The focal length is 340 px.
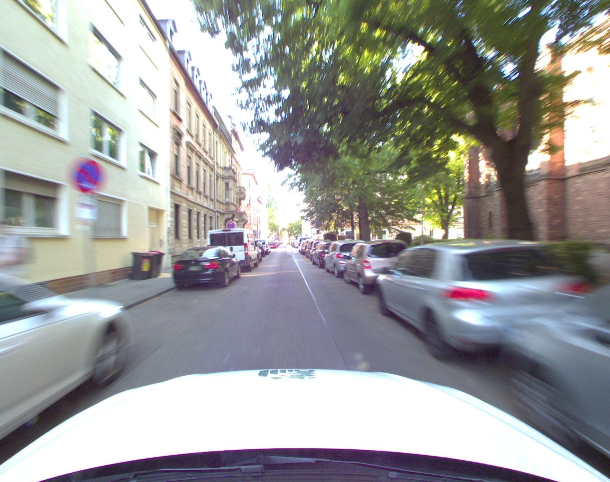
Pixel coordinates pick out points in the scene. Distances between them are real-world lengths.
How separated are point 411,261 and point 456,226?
49821 millimetres

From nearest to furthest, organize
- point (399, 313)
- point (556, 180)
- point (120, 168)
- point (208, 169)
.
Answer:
1. point (399, 313)
2. point (120, 168)
3. point (556, 180)
4. point (208, 169)

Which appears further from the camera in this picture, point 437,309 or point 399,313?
point 399,313

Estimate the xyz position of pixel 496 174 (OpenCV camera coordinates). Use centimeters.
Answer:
(591, -205, 1117)

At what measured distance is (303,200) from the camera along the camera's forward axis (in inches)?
1565

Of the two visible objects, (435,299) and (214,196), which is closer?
(435,299)

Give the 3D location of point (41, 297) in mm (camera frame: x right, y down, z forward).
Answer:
(-2161, 458, 2676)

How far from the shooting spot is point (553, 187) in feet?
76.4

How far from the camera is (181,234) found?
20178 millimetres

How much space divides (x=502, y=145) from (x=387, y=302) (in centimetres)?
742

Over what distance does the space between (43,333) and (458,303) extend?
166 inches

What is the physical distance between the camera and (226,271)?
1181 cm

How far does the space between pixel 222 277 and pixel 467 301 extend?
27.4 feet

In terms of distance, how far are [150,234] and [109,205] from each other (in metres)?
4.54

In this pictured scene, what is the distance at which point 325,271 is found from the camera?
16.6m

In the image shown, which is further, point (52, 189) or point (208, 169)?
point (208, 169)

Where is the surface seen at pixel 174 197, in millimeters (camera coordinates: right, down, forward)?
(-7408, -2415, 18889)

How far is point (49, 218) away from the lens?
9168mm

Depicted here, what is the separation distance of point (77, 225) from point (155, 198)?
21.1ft

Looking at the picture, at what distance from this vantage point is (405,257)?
6.06 m

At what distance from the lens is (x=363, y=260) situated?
9.87m

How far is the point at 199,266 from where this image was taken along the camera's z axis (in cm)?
1086

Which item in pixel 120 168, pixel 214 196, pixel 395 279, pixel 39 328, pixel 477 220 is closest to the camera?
pixel 39 328
